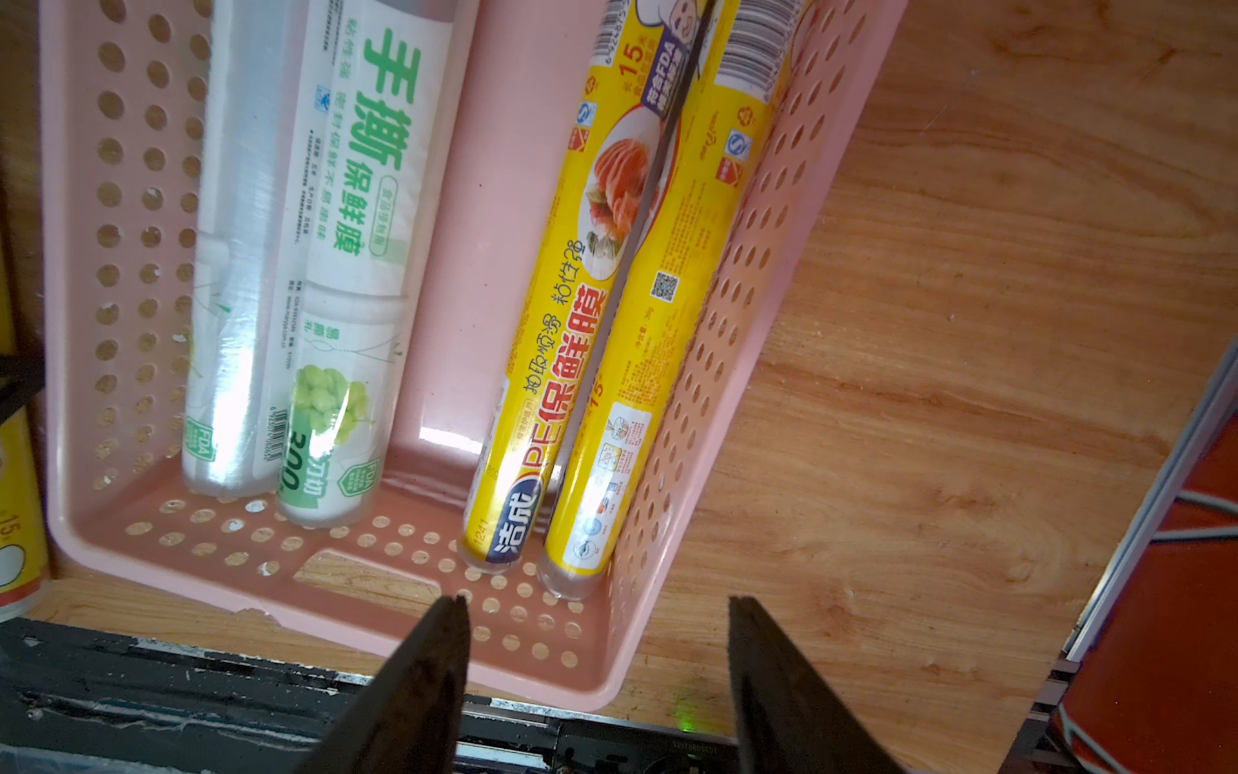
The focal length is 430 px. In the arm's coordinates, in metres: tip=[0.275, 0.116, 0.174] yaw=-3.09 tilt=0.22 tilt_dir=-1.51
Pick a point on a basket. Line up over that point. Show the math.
Basket: pixel (120, 269)
Spot straight below the gripper: (611, 426)
Error right in the image ≈ -0.200 m
Error up in the image ≈ 0.070 m
Image right, in the arm's axes = (cos(yaw), sin(yaw)) = (cos(-3.09), sin(-3.09)) = (-0.999, -0.052)
Image up, in the arm's axes = (-sin(yaw), cos(yaw)) = (0.052, -0.999)
Move = error right · image right + error up · image up = -0.200 · (-0.999, -0.052) + 0.070 · (0.052, -0.999) = (0.203, -0.060) m
New position = tip + move = (0.275, 0.116) + (0.203, -0.060) = (0.478, 0.056) m
Distance to move = √(0.203² + (-0.060)²) = 0.212 m
Lined up to begin with (within 0.02 m)? 0.212 ≥ 0.02, so no
